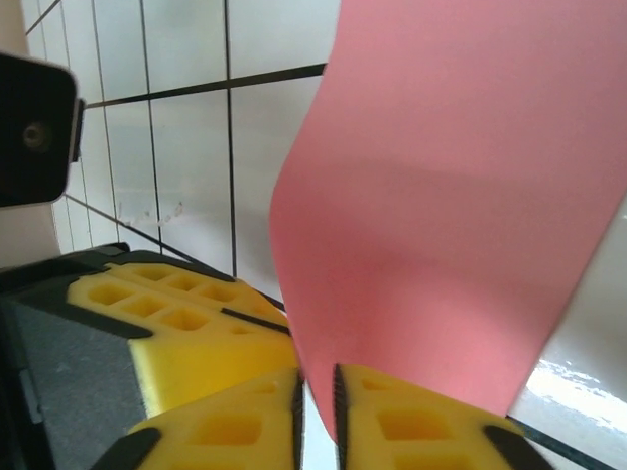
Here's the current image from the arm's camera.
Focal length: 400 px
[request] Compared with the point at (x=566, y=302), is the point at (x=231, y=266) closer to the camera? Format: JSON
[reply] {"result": false}
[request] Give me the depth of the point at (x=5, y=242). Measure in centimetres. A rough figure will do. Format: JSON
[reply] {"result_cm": 58}
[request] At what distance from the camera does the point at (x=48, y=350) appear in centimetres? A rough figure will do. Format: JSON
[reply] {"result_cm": 9}
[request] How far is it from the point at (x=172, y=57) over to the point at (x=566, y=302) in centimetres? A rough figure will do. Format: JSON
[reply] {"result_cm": 23}
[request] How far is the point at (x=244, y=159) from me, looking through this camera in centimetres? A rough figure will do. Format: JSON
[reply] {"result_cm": 19}
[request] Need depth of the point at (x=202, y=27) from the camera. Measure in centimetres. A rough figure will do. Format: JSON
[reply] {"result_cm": 20}
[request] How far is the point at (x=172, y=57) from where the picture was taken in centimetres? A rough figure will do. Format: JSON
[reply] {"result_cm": 23}
